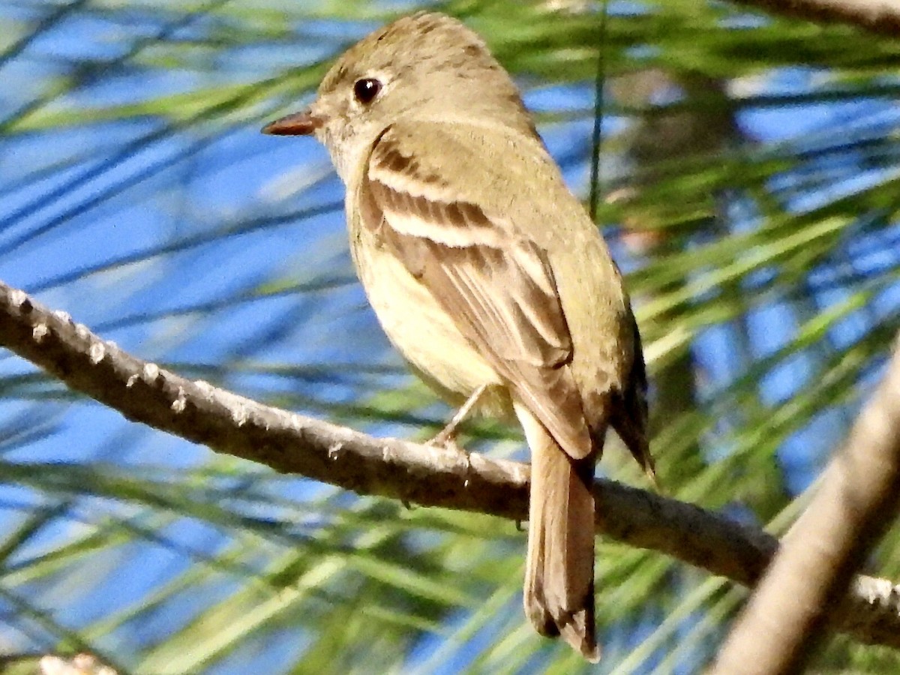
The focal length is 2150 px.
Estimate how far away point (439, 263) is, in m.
0.417
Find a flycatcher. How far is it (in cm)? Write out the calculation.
Location: (487, 278)
Edges: (384, 31), (595, 656)
Apparent span = √((595 − 384)² + (656 − 31)²) = 660 px
Physical span ≈ 12.8 cm
Distance from the camera = focal length × physical span ÷ apparent span = 2150 × 12.8 ÷ 660 = 41.7 cm
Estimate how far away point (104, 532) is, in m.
0.366
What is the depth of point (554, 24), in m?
0.375
